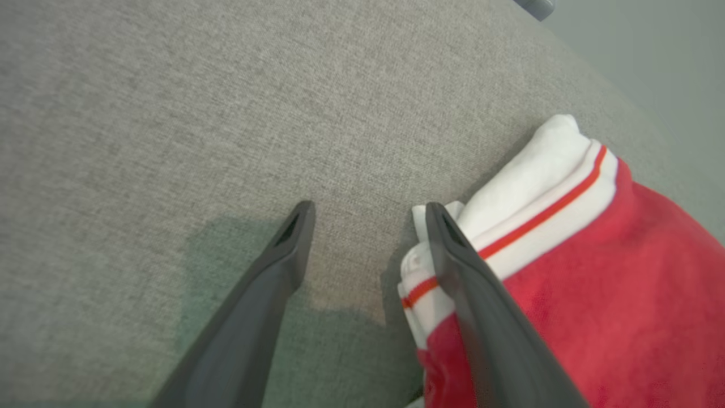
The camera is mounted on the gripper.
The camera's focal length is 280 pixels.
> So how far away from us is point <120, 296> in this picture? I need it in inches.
3.1 in
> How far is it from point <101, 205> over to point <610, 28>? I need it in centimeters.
69.0 cm
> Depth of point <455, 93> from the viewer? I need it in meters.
0.138 m
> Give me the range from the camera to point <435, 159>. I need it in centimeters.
12.5 cm
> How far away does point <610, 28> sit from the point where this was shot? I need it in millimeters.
450 mm
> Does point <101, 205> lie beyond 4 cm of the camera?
yes
